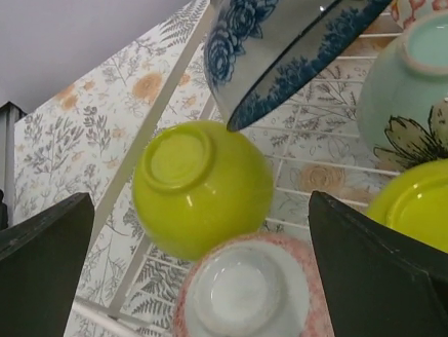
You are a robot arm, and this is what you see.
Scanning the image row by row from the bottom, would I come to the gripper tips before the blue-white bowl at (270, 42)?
Yes.

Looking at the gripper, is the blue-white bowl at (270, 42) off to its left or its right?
Right.

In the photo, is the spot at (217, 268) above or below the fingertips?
Below.

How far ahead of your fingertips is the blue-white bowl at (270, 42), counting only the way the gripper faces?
Roughly 4.6 cm.

